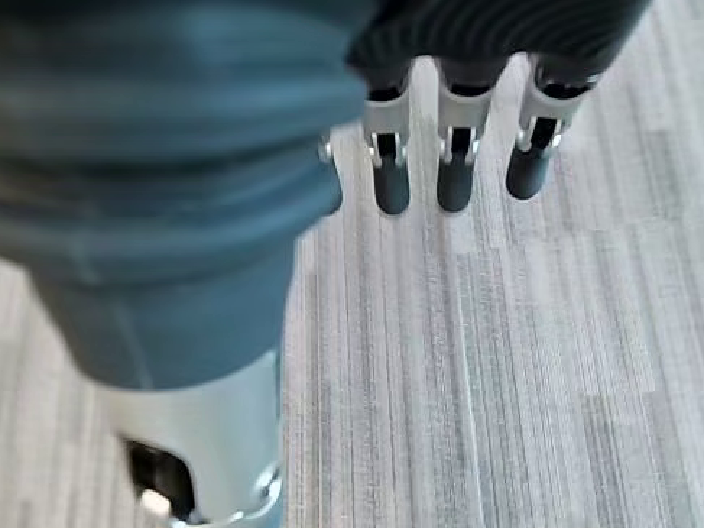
- camera to the spot at pixel (544, 51) distance pls
In m, please. Leave out the unit.
= 0.067
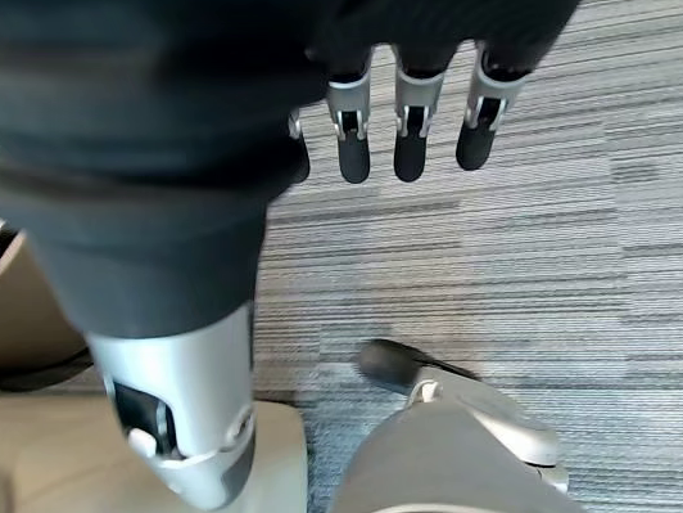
- camera to the spot at pixel (399, 396) distance pls
In m, please. Leave out the unit.
= 0.559
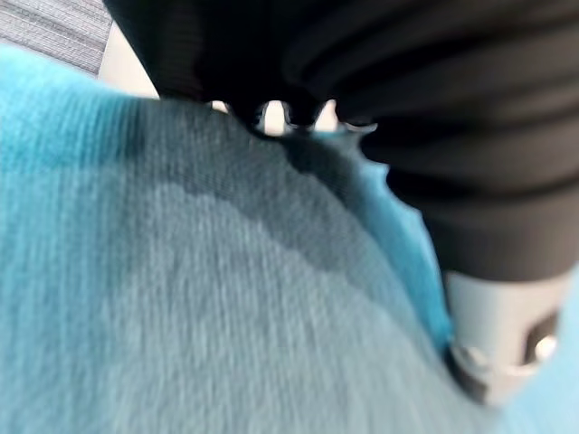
- camera to the spot at pixel (79, 286) distance pls
In m, please. Leave out the unit.
= 0.069
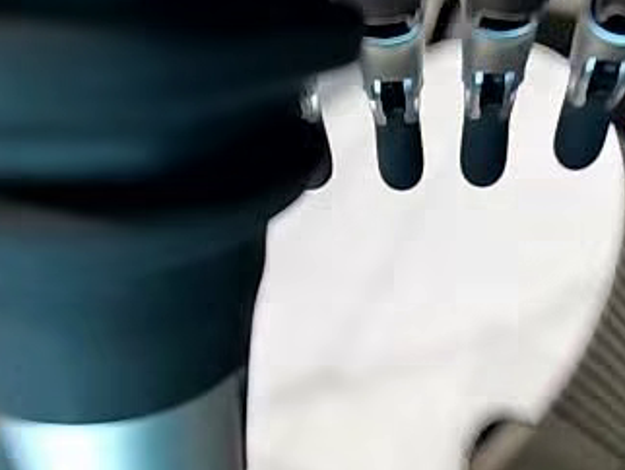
- camera to the spot at pixel (528, 402) distance pls
In m, please. Leave out the unit.
= 0.412
